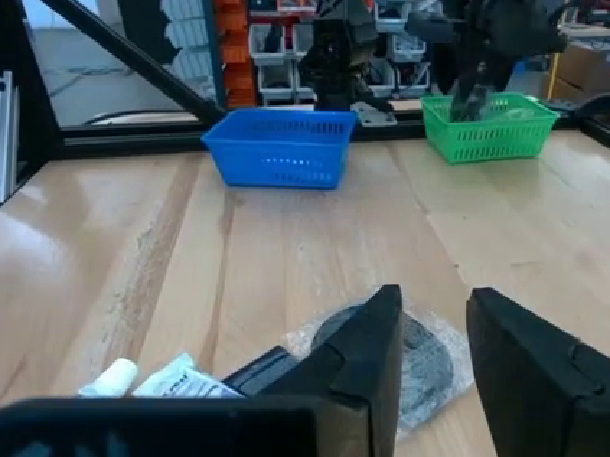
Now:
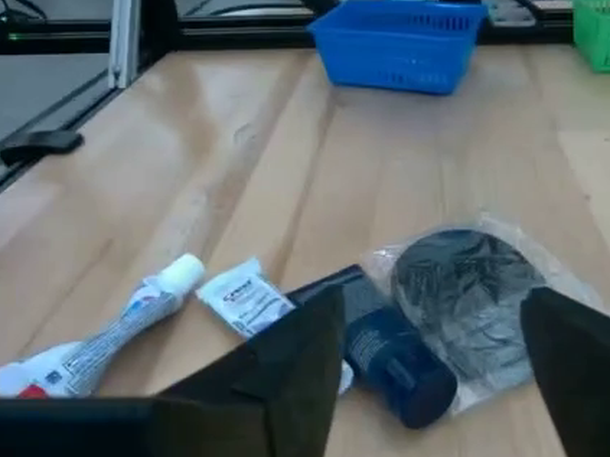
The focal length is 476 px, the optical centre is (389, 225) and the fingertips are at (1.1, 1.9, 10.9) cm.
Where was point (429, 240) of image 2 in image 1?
[337, 316]
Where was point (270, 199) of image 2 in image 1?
[186, 298]
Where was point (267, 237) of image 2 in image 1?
[192, 332]
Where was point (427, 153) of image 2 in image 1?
[323, 241]
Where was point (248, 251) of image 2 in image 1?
[176, 348]
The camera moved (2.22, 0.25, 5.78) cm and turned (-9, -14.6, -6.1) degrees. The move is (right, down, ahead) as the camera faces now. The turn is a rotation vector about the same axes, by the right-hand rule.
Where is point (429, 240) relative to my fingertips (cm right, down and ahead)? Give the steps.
Same point in image 1: (337, 316)
Lens distortion: small
Corrected for the turn = (337, 316) rotated by (9, 14.6, 6.1) degrees = (454, 241)
Shift in x = 454 - 429 = 25 px
Pixels from centre = 454 - 389 = 65 px
Depth = (focal length * move right - pixels from centre * move ahead) / shift = (476 * 2.22 - 65 * 5.78) / 25 = (1056.72 - 375.7) / 25 = 681.02 / 25 = 27.2 cm
Right of the camera = (x - centre x) * depth / focal length = (429 - 389) * 27.2 / 476 = 2.3 cm
Down from the camera = (y - centre y) * depth / focal length = (240 - 225) * 27.2 / 476 = 0.9 cm
From the fingertips = (right, down, depth) - fingertips = (2.3, 0.9, 27.2) - (1.1, 1.9, 10.9) = (1.2, -1.0, 16.3) cm
Would the fingertips close on that exact spot? no
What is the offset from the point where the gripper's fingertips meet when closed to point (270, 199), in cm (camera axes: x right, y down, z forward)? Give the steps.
Same point in image 1: (186, 298)
Lens distortion: small
Corrected for the turn = (186, 298) rotated by (9, 14.6, 6.1) degrees = (317, 206)
Shift in x = 317 - 270 = 47 px
Pixels from centre = 317 - 389 = -72 px
Depth = (focal length * move right - pixels from centre * move ahead) / shift = (476 * 2.22 - (-72) * 5.78) / 47 = (1056.72 - (-416.16)) / 47 = 1472.88 / 47 = 31.3 cm
Right of the camera = (x - centre x) * depth / focal length = (270 - 389) * 31.3 / 476 = -7.8 cm
Down from the camera = (y - centre y) * depth / focal length = (199 - 225) * 31.3 / 476 = -1.7 cm
From the fingertips = (right, down, depth) - fingertips = (-7.8, -1.7, 31.3) - (1.1, 1.9, 10.9) = (-8.9, -3.6, 20.4) cm
Would the fingertips close on that exact spot? no
